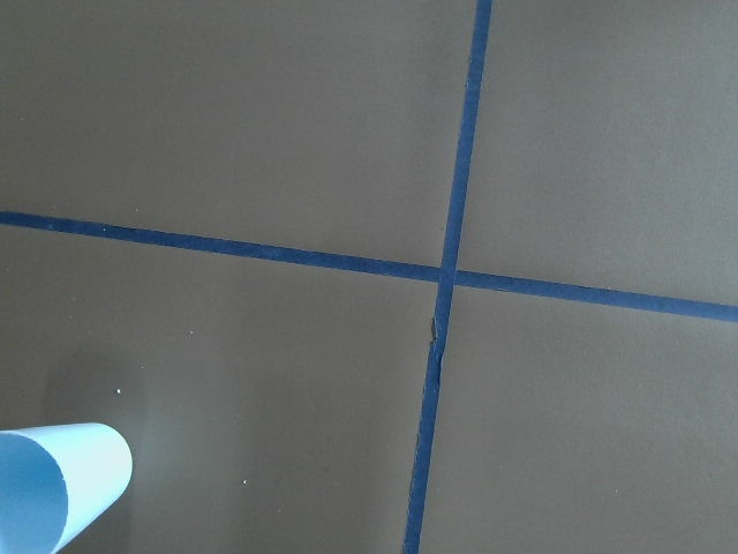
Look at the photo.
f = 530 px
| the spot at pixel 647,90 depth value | 35.6cm |
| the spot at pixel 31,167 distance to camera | 39.1cm |
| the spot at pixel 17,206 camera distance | 39.0cm |
